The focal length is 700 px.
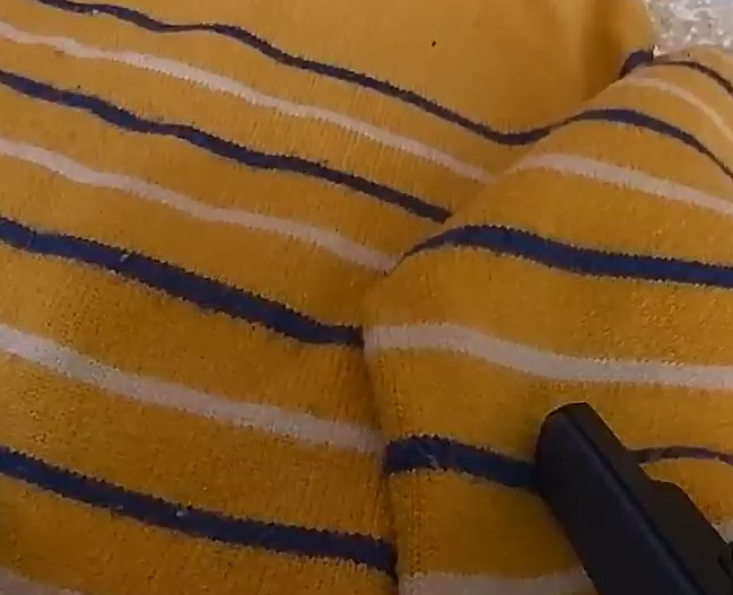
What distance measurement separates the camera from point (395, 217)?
15.4 cm

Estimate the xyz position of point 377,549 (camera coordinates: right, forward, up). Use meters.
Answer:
(0.003, 0.106, -0.040)

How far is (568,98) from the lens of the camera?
204mm

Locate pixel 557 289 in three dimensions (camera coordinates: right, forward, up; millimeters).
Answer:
(35, 125, 1)

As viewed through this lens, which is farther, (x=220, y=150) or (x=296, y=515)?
(x=220, y=150)

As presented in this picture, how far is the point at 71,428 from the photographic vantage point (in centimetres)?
10.4

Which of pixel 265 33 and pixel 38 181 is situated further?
pixel 265 33

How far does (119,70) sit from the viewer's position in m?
0.161

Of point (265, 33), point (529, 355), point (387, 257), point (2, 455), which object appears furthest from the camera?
point (265, 33)

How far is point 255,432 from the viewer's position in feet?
0.371

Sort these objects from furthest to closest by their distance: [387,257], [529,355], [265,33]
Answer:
[265,33]
[387,257]
[529,355]

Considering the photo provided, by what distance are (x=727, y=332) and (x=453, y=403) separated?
0.054 m

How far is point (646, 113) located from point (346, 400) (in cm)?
9.6

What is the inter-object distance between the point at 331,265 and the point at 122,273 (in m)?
0.041

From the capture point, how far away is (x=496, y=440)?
0.111 m

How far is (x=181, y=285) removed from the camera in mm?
127

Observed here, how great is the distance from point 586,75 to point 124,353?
0.558 feet

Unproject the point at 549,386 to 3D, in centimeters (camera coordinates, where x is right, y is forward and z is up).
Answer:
(3.1, 11.6, -1.6)

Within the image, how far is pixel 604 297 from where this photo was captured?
124 mm

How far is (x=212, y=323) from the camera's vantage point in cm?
12.4

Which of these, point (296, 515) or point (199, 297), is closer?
point (296, 515)
